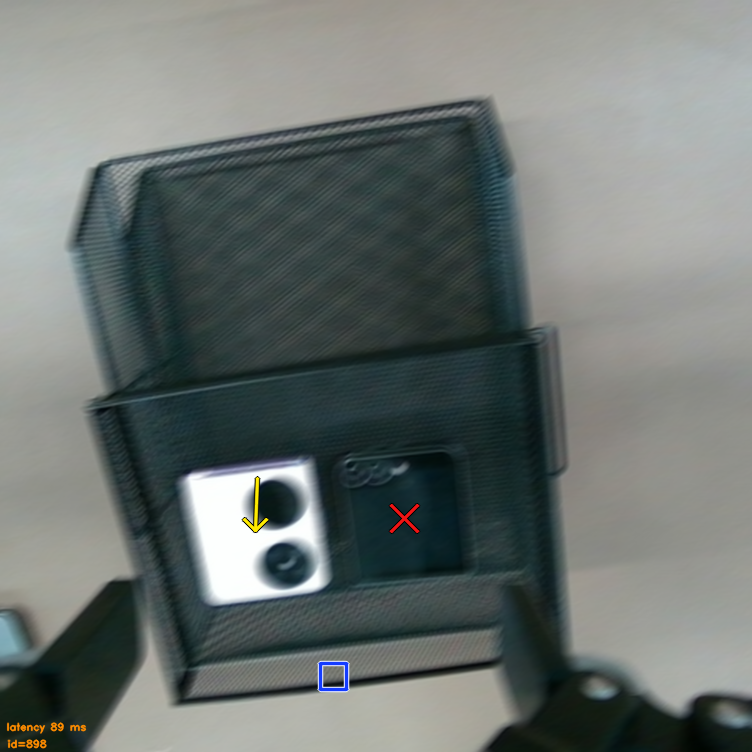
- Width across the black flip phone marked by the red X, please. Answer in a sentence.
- The real width of the black flip phone marked by the red X is roughly 6.9 centimeters.
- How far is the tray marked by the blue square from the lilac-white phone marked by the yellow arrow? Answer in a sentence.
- Measured point to point, the tray marked by the blue square and the lilac-white phone marked by the yellow arrow are 10.9 centimeters apart.
